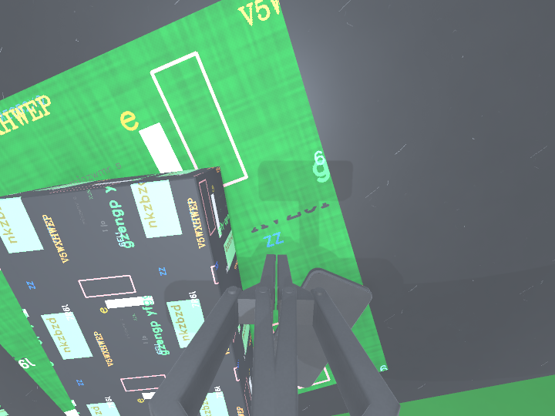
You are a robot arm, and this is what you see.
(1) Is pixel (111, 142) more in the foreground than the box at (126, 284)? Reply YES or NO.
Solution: NO.
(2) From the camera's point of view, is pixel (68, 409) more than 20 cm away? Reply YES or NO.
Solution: YES.
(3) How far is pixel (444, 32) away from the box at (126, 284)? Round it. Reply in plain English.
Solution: Somewhere around 31 cm.
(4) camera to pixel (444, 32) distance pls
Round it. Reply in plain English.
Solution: Around 17 cm.
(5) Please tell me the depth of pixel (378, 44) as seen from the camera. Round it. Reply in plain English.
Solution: Close to 17 cm.
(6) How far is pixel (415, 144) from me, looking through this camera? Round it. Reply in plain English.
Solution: About 20 cm.
